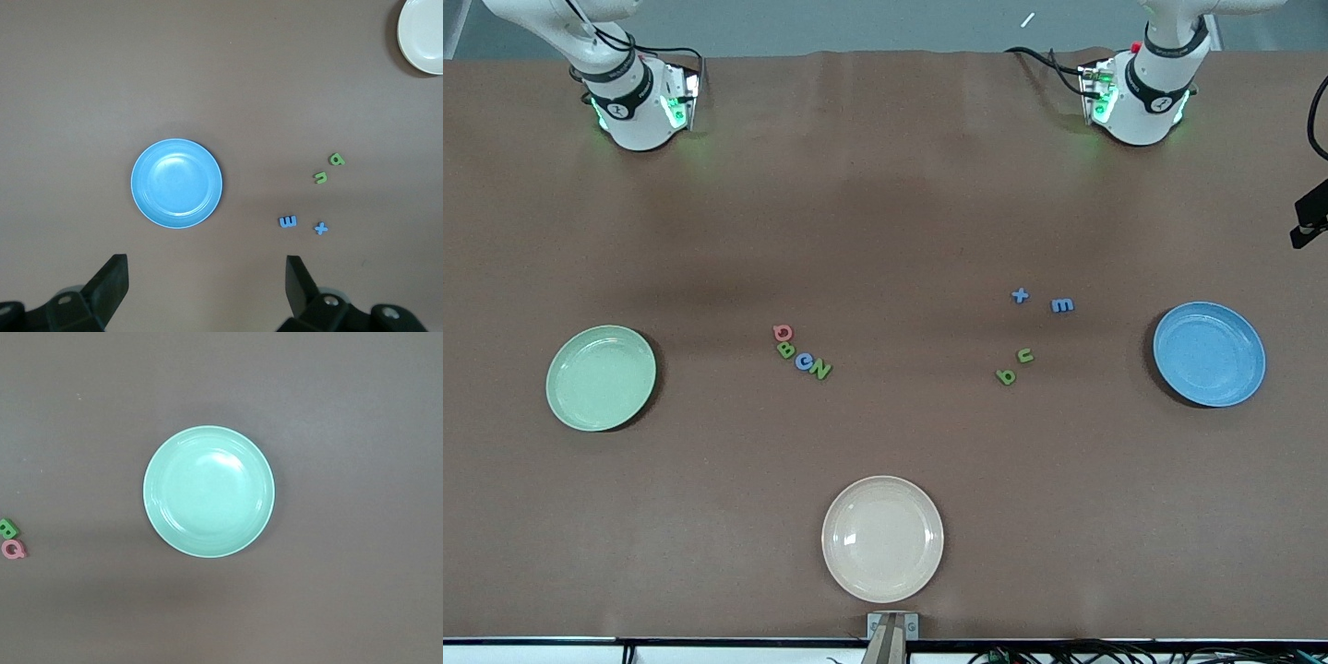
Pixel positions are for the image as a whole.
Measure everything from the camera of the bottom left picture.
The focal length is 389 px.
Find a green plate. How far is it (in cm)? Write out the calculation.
Location: (209, 491)
Endpoints: (179, 432), (238, 550)
Apparent span = sqrt((238 - 179)^2 + (550 - 432)^2) = 132 px
Physical span ≈ 19.9 cm
Distance from the camera = focal length * physical span / apparent span = 389 * 19.9 / 132 = 58.6 cm
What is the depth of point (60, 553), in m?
0.628
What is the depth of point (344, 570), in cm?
62.7
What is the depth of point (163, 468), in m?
0.594
